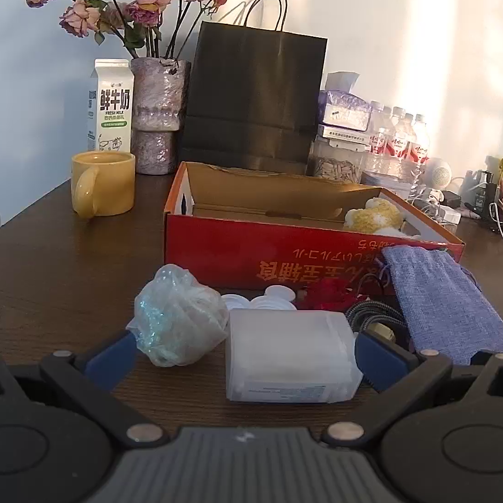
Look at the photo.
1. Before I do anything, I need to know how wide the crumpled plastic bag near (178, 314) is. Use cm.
6.0 cm
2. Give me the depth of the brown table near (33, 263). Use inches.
12.3 in
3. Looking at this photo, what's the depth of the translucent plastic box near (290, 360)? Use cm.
19.6 cm
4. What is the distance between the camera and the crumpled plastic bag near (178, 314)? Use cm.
20.1 cm
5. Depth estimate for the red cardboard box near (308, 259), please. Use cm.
31.9 cm
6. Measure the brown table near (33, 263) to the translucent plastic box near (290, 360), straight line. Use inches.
11.1 in
